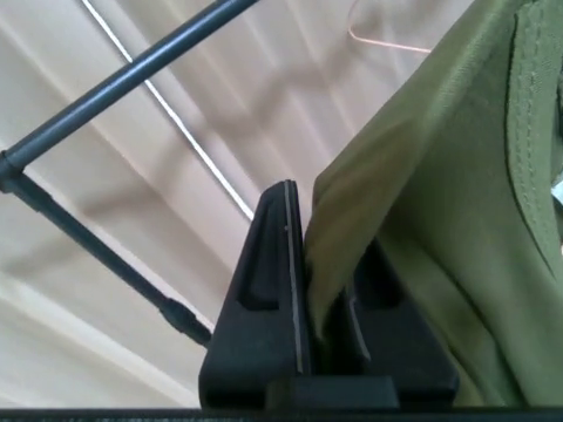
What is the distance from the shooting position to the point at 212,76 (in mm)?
601

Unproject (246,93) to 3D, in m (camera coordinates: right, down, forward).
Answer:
(-0.059, -0.199, 0.640)

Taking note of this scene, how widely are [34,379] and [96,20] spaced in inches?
28.10

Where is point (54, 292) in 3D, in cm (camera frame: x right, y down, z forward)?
(-40.9, 14.6, 67.5)

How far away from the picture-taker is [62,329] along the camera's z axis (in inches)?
28.95

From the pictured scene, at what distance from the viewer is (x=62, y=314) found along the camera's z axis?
0.706 m

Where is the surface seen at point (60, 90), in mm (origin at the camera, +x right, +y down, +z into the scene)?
(-316, -172, 535)

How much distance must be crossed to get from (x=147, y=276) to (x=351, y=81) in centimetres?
52.9

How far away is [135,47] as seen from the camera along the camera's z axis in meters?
0.539

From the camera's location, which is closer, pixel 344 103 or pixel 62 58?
pixel 62 58

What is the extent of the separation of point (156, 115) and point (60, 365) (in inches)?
22.88

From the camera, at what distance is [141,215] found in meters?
0.673

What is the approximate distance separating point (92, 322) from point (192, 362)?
0.292 m

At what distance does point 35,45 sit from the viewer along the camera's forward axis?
50.2 centimetres

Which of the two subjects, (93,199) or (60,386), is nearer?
(93,199)

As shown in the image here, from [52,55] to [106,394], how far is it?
75.6 centimetres

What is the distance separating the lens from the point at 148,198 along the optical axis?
0.672 m

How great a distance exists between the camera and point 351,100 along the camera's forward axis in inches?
28.62

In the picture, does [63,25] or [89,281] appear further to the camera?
[89,281]

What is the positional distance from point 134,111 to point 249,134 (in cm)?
19.4

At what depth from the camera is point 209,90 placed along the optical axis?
1.991 ft
